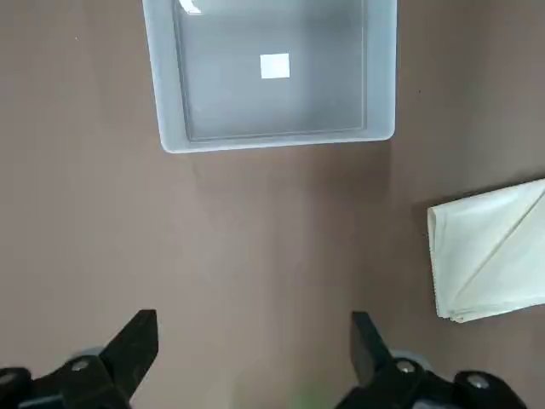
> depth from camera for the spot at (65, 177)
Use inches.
The depth is 22.1 in.
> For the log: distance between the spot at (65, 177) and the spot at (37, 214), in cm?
Approximately 8.6 cm.
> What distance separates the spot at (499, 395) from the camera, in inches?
Somewhere near 3.3 in.
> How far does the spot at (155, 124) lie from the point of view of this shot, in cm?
Close to 54.5 cm.
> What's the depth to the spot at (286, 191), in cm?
It's about 57.2 cm away.
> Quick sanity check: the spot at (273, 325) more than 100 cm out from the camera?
No.
